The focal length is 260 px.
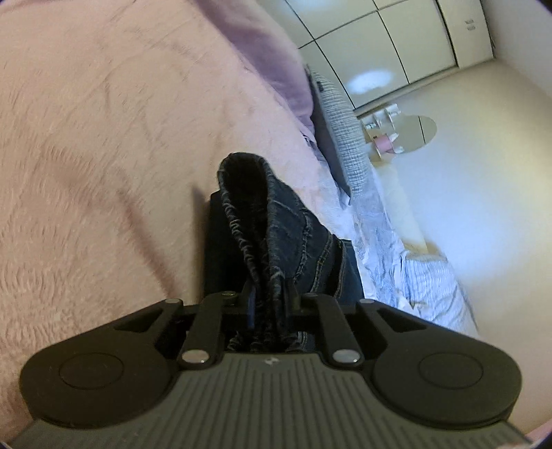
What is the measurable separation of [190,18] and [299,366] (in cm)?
49.0

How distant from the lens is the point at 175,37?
0.917ft

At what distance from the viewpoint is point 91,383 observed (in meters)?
0.041

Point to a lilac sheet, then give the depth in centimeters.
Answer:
(262, 45), 47.2 centimeters

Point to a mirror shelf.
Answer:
(407, 134)

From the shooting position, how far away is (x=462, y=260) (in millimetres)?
1124

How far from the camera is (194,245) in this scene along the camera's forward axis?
17.5cm

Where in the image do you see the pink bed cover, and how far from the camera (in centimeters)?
[103, 172], 12.5 centimeters

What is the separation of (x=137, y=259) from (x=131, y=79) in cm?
15.7

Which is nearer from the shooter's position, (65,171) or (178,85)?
(65,171)

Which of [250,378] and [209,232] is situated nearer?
[250,378]

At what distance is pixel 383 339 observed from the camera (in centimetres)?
6.4

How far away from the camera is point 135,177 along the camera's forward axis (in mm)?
147

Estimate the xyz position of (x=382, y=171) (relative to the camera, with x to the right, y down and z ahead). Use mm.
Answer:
(713, -313, 1509)

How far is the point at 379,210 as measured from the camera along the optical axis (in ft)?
3.385

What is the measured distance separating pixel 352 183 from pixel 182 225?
23.40 inches

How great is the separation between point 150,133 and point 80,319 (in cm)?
14.2

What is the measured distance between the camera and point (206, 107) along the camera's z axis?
30.1 centimetres

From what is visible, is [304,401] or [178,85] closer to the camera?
[304,401]

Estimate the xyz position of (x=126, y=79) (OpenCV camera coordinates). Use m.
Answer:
(-0.120, -0.118, 0.166)
